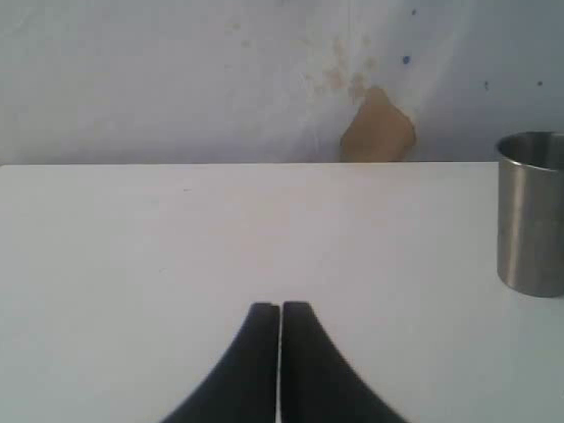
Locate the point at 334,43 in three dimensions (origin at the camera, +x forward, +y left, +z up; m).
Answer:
(0.679, -0.071, 0.229)

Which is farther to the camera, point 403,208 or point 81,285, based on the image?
point 403,208

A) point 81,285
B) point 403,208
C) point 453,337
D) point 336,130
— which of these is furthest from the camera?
point 336,130

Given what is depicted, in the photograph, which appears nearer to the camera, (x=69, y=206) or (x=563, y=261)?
(x=563, y=261)

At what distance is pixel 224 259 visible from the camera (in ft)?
1.65

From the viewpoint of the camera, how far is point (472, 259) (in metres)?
0.49

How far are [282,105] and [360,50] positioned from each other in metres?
0.13

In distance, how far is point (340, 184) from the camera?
65.9 cm

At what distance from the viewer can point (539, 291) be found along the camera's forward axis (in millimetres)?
437

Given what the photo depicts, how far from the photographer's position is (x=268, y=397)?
3.09 inches

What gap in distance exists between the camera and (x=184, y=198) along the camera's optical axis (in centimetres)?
63.7

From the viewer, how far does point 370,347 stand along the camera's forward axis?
390 millimetres

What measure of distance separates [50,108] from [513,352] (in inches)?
27.11

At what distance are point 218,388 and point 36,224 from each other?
580 mm

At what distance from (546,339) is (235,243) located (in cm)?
29.3

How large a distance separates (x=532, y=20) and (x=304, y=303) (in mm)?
491

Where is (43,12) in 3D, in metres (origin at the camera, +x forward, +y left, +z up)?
(0.684, 0.329, 0.274)

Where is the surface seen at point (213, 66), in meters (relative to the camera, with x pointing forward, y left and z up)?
(0.704, 0.097, 0.205)

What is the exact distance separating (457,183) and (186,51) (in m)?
0.41

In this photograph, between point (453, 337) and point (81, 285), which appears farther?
point (81, 285)

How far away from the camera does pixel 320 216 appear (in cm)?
57.9

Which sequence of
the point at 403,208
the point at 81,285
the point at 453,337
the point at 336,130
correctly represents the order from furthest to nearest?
the point at 336,130, the point at 403,208, the point at 81,285, the point at 453,337

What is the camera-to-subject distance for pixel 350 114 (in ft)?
2.38
